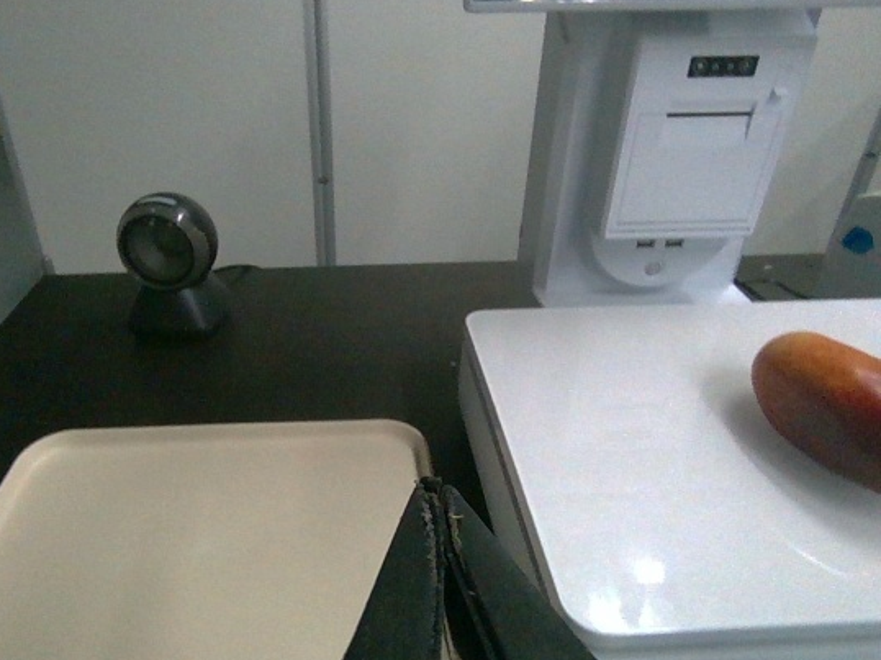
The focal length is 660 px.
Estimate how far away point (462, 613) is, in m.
0.08
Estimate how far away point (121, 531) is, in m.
0.43
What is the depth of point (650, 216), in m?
0.50
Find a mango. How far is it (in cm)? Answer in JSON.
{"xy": [826, 403], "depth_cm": 32.6}
